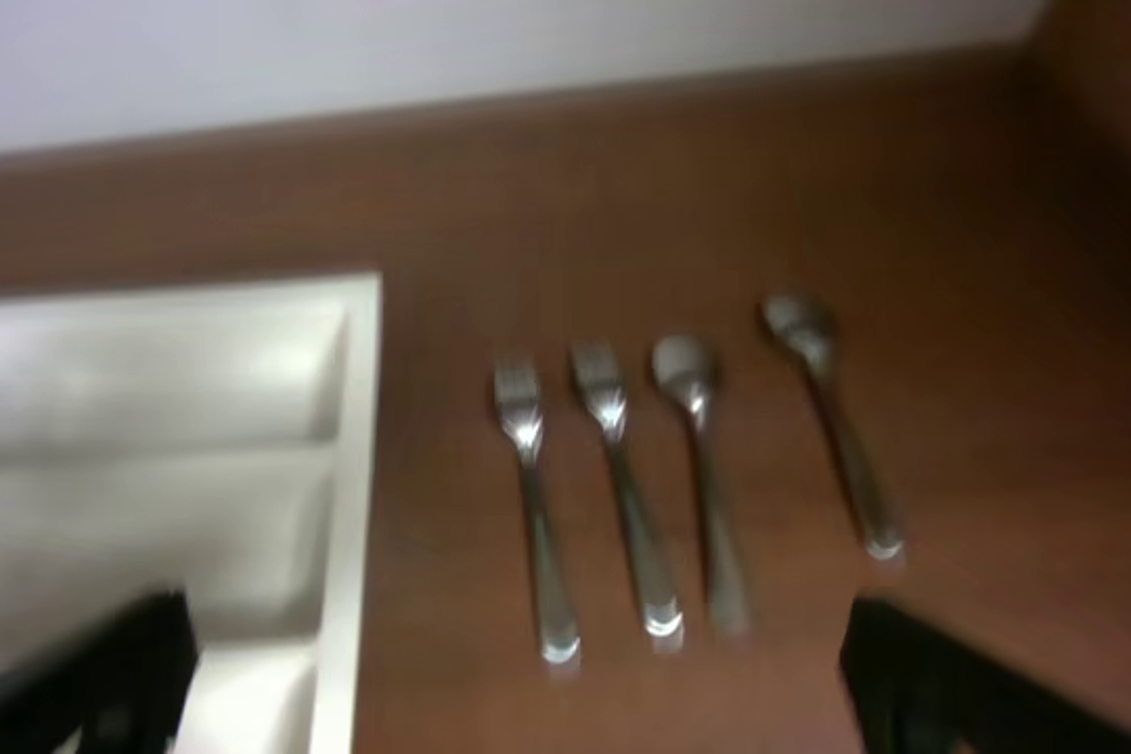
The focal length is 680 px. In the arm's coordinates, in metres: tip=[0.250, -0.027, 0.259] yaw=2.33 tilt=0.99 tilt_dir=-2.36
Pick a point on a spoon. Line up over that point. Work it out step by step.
Spoon: at (719, 553)
Spot straight below the gripper: (530, 747)
Offset right in the image ~ 0.104 m
Offset up in the image ~ 0.095 m
Image right, in the arm's axes = (cos(yaw), sin(yaw)) = (cos(2.33), sin(2.33)) = (-0.688, 0.725)
Image up, in the arm's axes = (-sin(yaw), cos(yaw)) = (-0.725, -0.688)
Move = offset right * image right + offset up * image up = 0.104 * (-0.688, 0.725) + 0.095 * (-0.725, -0.688) = (-0.140, 0.010) m
Goal = tip + move = (0.250, -0.027) + (-0.140, 0.010) = (0.110, -0.017) m
Distance to move = sqrt((-0.140)**2 + 0.010**2) = 0.140 m
Lined up already (within 0.02 m)? 0.140 >= 0.02, so no
